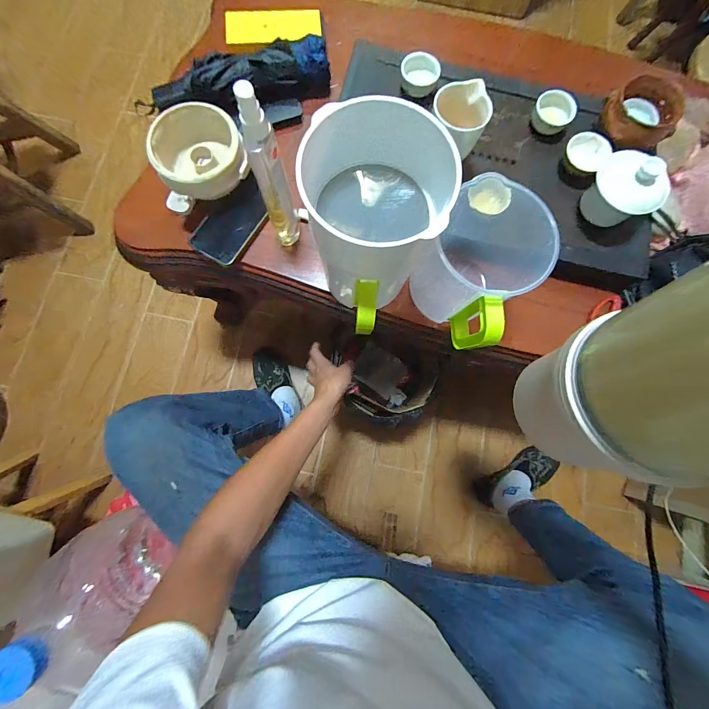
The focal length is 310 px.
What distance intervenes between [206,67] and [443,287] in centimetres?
47.6

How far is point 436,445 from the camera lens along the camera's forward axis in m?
0.867

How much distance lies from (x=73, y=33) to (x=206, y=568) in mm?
1843

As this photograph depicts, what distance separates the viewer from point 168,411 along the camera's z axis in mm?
414

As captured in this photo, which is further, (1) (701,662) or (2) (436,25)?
(2) (436,25)

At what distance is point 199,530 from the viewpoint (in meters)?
0.330

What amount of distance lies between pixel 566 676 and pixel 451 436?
509 mm

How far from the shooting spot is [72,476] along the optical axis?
2.857 feet

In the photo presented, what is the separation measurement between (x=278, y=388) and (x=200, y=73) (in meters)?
0.612

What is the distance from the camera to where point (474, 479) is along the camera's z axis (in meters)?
0.856

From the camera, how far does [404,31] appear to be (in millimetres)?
552

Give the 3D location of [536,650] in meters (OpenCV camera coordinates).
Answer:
(0.249, 0.404, 0.418)

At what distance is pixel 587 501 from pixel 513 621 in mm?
542

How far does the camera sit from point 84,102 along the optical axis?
1075mm

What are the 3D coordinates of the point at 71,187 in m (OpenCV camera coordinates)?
(-0.938, -0.555, 1.015)

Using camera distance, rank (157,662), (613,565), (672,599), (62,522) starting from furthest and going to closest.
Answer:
(62,522) > (613,565) > (672,599) > (157,662)

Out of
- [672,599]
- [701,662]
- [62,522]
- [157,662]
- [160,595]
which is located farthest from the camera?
[62,522]

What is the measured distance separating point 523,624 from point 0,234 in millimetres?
1563

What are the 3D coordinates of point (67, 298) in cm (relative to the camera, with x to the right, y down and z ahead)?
(-83.8, -16.5, 89.4)

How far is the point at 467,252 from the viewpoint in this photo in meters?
0.459

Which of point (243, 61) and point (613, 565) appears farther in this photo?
point (613, 565)

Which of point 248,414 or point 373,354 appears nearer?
point 248,414

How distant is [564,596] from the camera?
44.0cm
